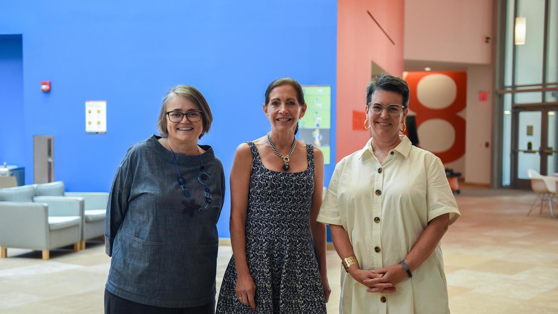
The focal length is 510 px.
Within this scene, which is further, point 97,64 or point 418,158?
point 97,64

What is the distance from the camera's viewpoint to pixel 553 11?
651 inches

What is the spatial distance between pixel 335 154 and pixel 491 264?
2632 millimetres

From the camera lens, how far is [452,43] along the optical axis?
16.8m

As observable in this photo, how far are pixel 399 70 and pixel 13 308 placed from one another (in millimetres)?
11270

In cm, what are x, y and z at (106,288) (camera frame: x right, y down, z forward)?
(-86, 66, 252)

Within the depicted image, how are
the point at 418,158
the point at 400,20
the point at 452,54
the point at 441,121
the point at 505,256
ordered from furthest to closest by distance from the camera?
1. the point at 441,121
2. the point at 452,54
3. the point at 400,20
4. the point at 505,256
5. the point at 418,158

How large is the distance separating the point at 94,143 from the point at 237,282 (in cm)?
660

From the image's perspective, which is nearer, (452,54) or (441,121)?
(452,54)

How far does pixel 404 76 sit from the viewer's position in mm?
19703

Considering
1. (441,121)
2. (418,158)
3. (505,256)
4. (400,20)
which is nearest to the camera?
(418,158)

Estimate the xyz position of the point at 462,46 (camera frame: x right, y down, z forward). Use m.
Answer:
(6.15, -3.69, 16.89)

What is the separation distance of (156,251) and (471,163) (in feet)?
56.5

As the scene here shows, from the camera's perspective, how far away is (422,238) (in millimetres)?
2287

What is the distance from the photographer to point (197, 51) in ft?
25.7

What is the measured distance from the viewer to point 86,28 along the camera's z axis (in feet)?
26.9

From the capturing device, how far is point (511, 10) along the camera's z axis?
56.6ft

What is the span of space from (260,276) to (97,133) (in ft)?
21.7

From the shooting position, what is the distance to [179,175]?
2.46m

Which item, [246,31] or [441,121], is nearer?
[246,31]

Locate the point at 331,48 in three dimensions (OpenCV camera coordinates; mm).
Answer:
(784, -1606, 7488)

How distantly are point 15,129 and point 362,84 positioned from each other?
7.08m

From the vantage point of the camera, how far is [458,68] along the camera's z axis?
18.0 metres
